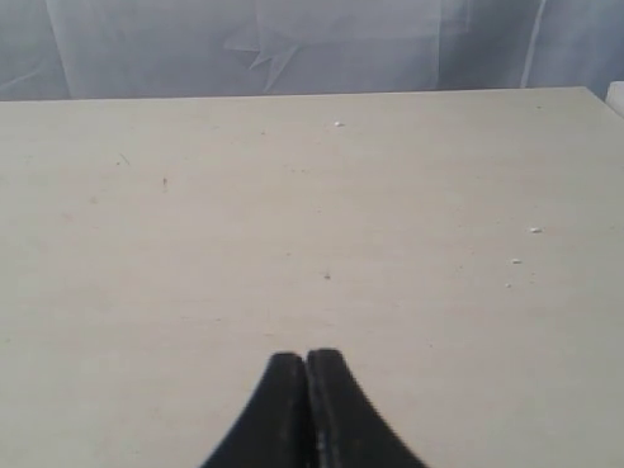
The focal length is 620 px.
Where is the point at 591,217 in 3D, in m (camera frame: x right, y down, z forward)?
(0.217, -0.013, 0.494)

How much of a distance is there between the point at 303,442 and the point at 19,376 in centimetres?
30.9

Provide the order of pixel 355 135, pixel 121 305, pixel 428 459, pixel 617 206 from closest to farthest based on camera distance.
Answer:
pixel 428 459 < pixel 121 305 < pixel 617 206 < pixel 355 135

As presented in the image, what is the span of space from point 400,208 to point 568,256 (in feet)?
0.421

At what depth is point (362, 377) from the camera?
354 mm

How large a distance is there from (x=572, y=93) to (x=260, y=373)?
52.6 centimetres

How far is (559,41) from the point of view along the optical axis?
0.801 m

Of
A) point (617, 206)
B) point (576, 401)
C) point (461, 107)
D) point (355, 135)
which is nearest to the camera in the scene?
point (576, 401)

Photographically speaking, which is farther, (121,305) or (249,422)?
(121,305)

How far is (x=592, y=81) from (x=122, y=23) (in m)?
0.612

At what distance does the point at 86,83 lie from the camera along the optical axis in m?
0.827

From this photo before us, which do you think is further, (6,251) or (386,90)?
(386,90)

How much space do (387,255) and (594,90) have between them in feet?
1.786

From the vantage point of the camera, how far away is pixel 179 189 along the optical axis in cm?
52.5

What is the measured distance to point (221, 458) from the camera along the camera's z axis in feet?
0.262

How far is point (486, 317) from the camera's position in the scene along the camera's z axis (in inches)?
15.65

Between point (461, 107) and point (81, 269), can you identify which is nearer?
point (81, 269)

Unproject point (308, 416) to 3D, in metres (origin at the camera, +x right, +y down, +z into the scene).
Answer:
(-0.001, 0.028, 0.097)

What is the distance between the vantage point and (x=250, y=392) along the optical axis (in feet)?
1.127

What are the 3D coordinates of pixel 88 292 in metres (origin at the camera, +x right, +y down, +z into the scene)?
(-0.148, 0.039, 0.413)

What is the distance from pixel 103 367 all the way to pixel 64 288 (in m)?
0.084

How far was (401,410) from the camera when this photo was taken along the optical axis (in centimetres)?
33.6

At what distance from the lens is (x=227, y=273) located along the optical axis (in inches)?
16.95
